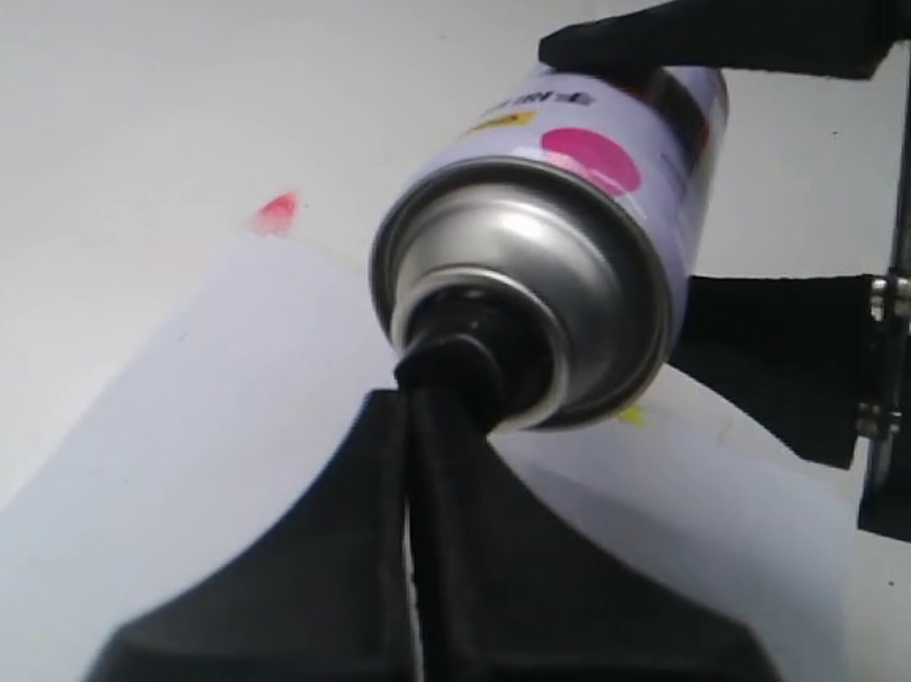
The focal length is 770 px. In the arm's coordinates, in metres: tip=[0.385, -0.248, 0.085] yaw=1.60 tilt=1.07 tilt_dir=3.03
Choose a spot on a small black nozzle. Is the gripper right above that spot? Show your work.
Small black nozzle: pixel (473, 348)
Going straight down, the gripper lands at: (308, 650)
Offset right in the picture ≈ 0.005 m
Offset up in the picture ≈ 0.014 m
Picture right, in the arm's axes = (cos(yaw), sin(yaw)) = (cos(1.60), sin(1.60)) = (-0.029, 1.000)
Picture up, in the arm's axes = (-sin(yaw), cos(yaw)) = (-1.000, -0.029)
Move = offset right · picture right + offset up · picture up = 0.005 · (-0.029, 1.000) + 0.014 · (-1.000, -0.029) = (-0.014, 0.005) m
Target = tip + move = (0.385, -0.248) + (-0.014, 0.005) = (0.371, -0.243) m
Distance to move = √((-0.014)² + 0.005²) = 0.015 m
Lined up (within 0.02 m)? 0.015 < 0.02, so yes
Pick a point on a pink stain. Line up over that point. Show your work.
Pink stain: pixel (276, 210)
Going straight down, the gripper lands at: (308, 650)
Offset right in the picture ≈ -0.023 m
Offset up in the picture ≈ 0.161 m
Picture right, in the arm's axes = (cos(yaw), sin(yaw)) = (cos(1.60), sin(1.60)) = (-0.029, 1.000)
Picture up, in the arm's axes = (-sin(yaw), cos(yaw)) = (-1.000, -0.029)
Move = offset right · picture right + offset up · picture up = -0.023 · (-0.029, 1.000) + 0.161 · (-1.000, -0.029) = (-0.160, -0.028) m
Target = tip + move = (0.385, -0.248) + (-0.160, -0.028) = (0.225, -0.276) m
Distance to move = √((-0.160)² + (-0.028)²) = 0.162 m
Already lined up (within 0.02 m)? 0.162 ≥ 0.02, so no
